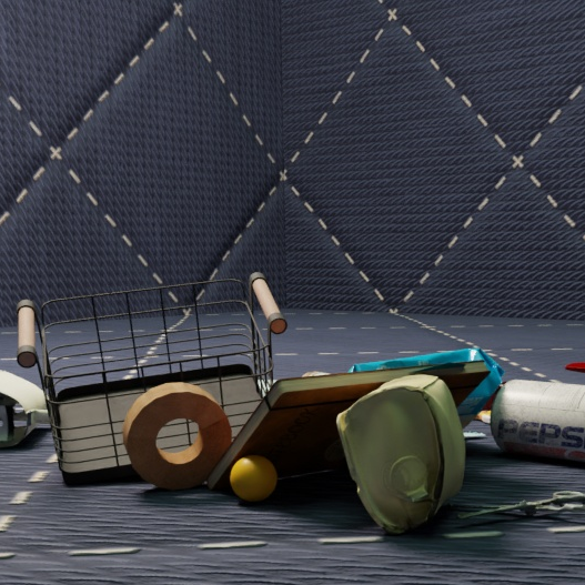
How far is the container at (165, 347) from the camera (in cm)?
99.6
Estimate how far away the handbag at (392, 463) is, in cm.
81.4
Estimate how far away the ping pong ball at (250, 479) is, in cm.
87.4
